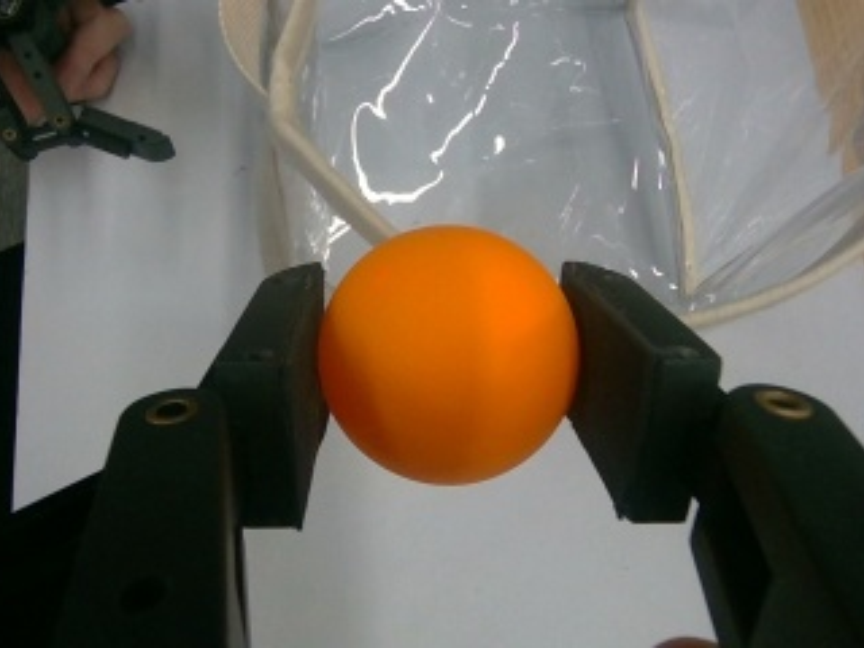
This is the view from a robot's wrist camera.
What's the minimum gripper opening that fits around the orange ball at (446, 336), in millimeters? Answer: 42 millimeters
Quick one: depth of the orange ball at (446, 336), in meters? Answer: 0.088 meters
